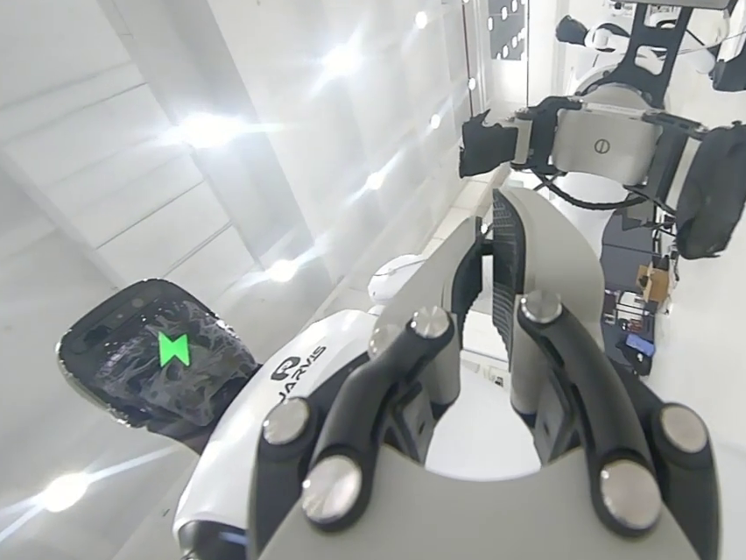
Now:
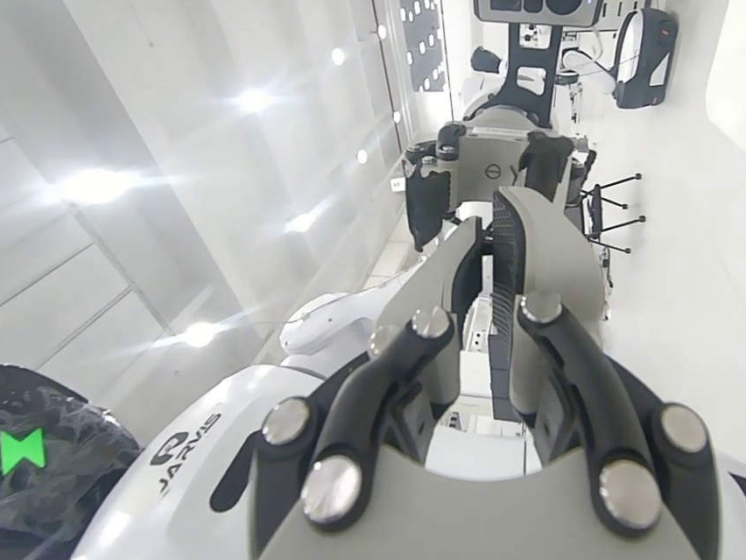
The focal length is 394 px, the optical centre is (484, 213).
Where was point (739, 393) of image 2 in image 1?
out of view
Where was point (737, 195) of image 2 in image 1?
out of view
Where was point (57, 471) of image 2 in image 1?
[197, 370]
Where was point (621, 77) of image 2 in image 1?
[722, 55]
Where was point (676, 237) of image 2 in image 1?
out of view
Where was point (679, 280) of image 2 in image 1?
out of view
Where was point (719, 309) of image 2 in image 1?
out of view
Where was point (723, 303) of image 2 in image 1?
out of view
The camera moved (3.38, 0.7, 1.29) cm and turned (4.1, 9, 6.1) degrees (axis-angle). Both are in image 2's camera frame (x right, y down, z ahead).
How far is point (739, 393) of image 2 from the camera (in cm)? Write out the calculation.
Same point in image 1: out of view, so can't triangulate
Depth by eye ≈ 172.4 cm
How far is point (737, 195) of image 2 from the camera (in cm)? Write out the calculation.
Same point in image 1: out of view, so can't triangulate
Depth by eye ≈ 181.4 cm
